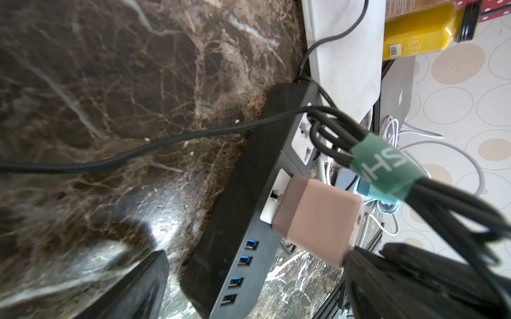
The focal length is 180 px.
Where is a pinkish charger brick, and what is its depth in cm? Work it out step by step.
Position in the image: (318, 218)
Edges: (305, 250), (333, 186)
Span in pixels = √((333 - 305)² + (250 - 186)²) = 70 px
Actual span ≈ 4.0 cm
Depth = focal length × actual span / span in pixels = 180 × 4.0 / 70 = 10.3 cm
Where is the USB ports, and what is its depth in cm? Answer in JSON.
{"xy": [244, 259], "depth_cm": 11.5}
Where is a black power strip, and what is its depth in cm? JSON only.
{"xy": [249, 179], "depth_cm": 12.0}
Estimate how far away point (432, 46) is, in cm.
25.8
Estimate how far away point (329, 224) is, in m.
0.104
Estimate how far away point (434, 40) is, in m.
0.250
